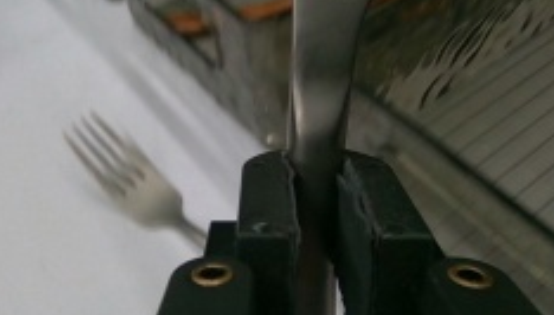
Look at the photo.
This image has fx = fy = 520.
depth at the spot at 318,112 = 9 cm
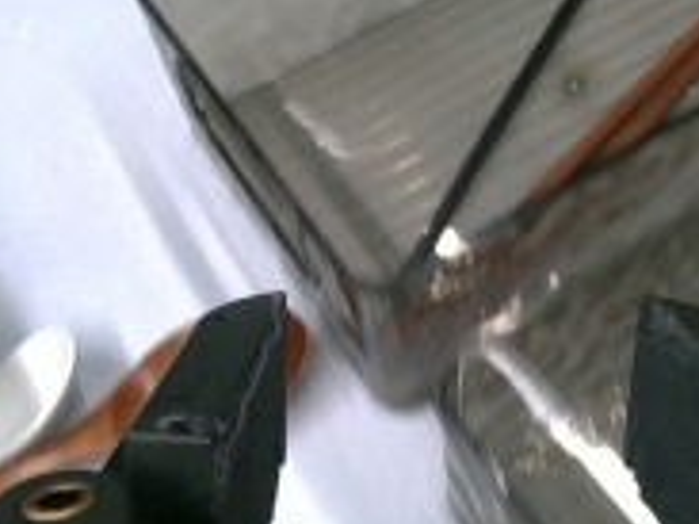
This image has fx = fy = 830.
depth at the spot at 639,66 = 31 cm
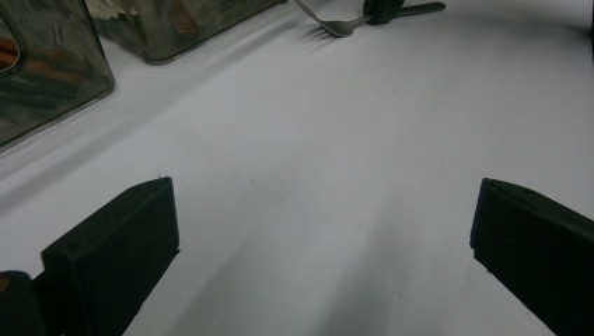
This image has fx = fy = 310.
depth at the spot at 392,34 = 26 cm
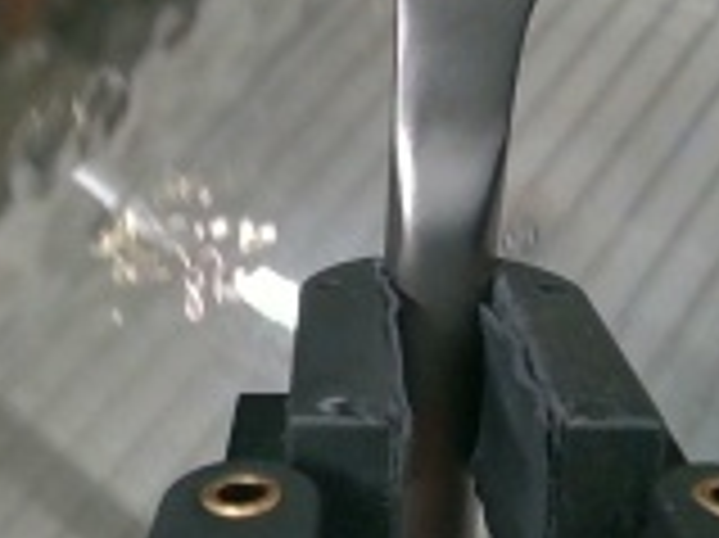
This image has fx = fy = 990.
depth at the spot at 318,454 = 7 cm
